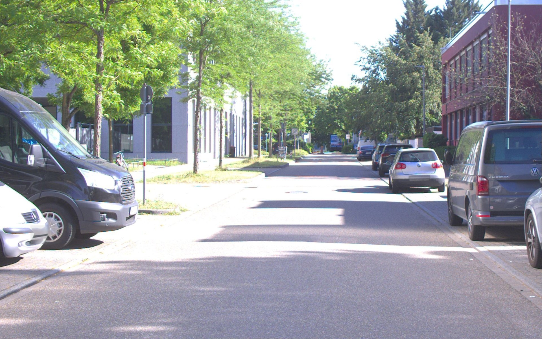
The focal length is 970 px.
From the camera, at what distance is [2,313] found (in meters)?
8.84

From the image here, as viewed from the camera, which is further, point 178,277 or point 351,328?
point 178,277

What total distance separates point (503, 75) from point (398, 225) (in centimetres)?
3218

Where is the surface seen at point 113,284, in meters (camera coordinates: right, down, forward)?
(-1.71, 1.30, 10.66)

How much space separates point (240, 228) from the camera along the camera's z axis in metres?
17.4

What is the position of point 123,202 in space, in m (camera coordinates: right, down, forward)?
(-2.18, 0.54, 14.44)

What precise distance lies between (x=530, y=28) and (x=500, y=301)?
4058 cm

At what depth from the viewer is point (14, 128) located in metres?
15.9

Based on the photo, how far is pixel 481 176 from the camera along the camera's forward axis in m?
15.8

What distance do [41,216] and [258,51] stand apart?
28.9m

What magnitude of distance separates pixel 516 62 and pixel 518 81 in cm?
189

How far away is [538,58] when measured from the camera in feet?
147

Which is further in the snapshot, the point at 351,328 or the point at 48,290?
the point at 48,290

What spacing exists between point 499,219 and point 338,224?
12.6ft

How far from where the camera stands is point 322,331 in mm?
7936

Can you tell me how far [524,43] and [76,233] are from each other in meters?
38.0

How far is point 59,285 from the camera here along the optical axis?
10739 mm

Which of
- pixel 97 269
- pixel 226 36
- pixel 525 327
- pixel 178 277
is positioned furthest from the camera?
pixel 226 36

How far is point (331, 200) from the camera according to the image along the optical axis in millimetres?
25590

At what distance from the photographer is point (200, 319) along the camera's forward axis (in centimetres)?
853

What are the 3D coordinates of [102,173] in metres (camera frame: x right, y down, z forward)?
(-2.49, 0.11, 14.46)

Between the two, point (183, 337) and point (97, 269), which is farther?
point (97, 269)

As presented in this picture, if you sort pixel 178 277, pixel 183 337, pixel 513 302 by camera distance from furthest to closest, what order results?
pixel 178 277, pixel 513 302, pixel 183 337
